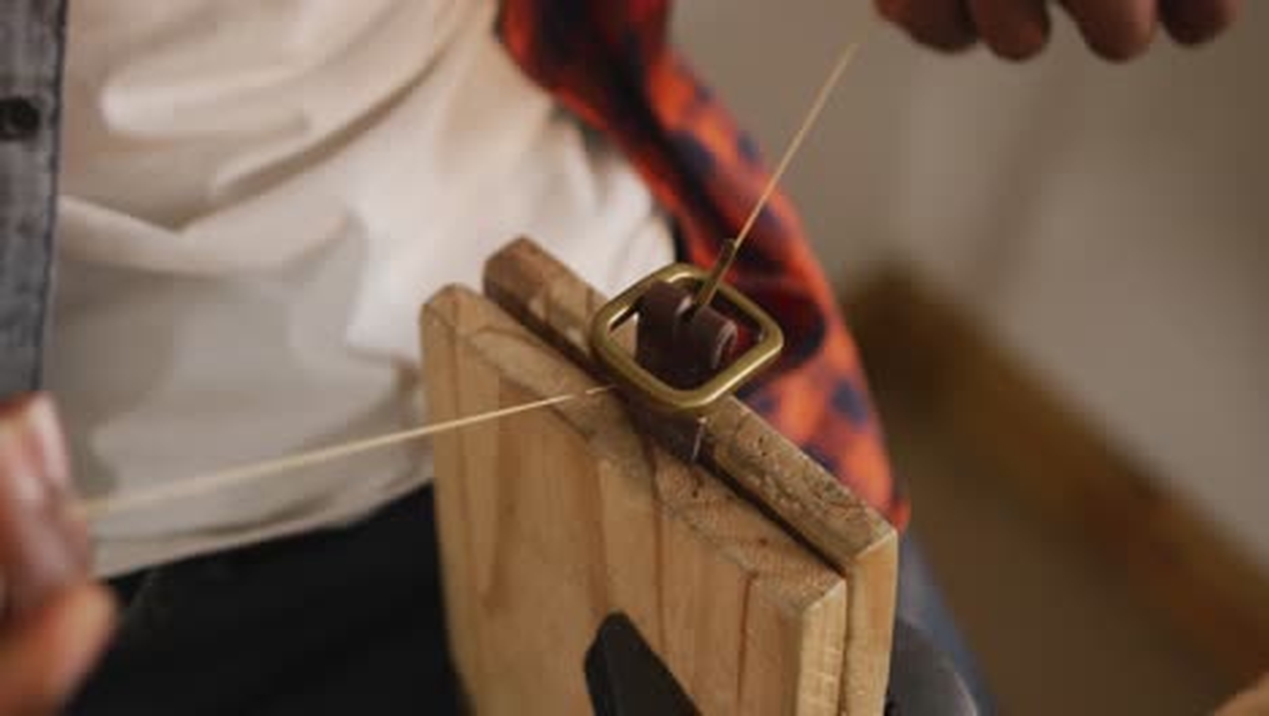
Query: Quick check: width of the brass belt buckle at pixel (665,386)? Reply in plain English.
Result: Something like 4.2 cm.
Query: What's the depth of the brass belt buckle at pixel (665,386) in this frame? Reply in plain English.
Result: Somewhere near 62.4 cm.
